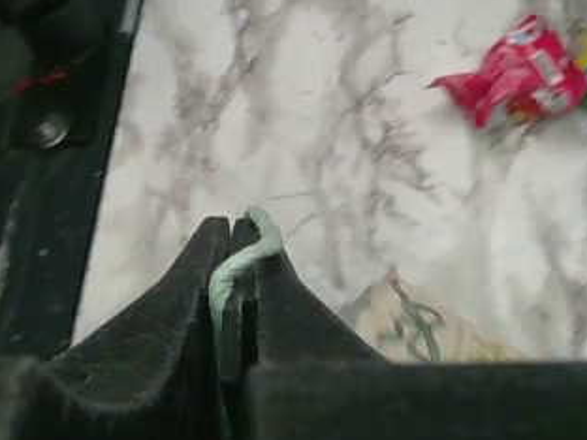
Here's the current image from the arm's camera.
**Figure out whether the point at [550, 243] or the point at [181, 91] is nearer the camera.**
point at [550, 243]

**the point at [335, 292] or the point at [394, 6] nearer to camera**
point at [335, 292]

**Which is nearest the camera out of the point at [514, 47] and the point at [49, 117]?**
point at [514, 47]

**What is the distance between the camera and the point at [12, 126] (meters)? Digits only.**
0.566

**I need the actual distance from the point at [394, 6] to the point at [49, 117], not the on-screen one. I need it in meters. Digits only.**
0.276

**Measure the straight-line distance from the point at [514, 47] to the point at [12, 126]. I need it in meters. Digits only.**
0.376

